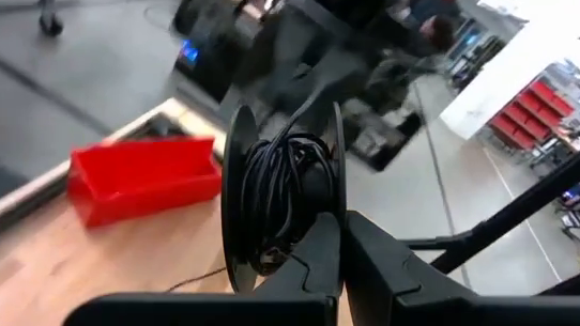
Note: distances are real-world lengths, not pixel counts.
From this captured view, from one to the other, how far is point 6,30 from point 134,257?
2.029 meters

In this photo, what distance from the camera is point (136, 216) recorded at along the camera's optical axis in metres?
0.630

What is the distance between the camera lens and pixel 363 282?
0.261 feet

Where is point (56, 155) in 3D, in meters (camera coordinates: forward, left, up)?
(1.541, 1.007, 0.032)

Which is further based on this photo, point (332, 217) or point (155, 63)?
point (155, 63)

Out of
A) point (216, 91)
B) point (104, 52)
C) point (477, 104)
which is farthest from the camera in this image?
point (477, 104)

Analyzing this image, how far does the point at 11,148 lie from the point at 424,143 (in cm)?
428.0

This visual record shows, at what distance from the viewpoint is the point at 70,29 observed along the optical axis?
7.343ft

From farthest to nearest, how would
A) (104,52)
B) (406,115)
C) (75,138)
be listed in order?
(104,52), (75,138), (406,115)

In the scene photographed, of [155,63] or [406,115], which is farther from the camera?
[155,63]

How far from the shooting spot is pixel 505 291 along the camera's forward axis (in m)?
2.731

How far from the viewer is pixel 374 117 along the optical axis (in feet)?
0.847

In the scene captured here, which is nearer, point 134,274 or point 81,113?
point 134,274

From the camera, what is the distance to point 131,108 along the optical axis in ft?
6.620

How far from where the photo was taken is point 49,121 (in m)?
1.653

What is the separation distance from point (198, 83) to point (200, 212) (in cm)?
204.5

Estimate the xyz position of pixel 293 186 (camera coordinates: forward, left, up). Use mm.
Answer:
(115, -1, -8)

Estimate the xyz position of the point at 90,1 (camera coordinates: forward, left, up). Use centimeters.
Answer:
(262.0, 146.4, 118.8)

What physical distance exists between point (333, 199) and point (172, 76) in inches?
102.31

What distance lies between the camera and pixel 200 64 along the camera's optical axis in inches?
99.18

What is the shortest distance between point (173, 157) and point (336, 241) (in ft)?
2.200

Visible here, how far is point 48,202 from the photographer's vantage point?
573 mm

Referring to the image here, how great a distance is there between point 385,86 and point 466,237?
0.640 metres
